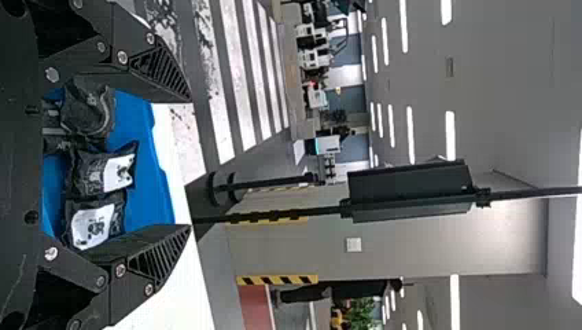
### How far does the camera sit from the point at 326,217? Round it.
~2.63 meters

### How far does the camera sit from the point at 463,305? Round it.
~4.39 meters

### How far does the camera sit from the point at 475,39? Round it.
~3.34 meters

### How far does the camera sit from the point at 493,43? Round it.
~2.96 meters

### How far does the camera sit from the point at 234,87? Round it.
~3.42 meters

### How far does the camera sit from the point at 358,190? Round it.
~1.84 meters

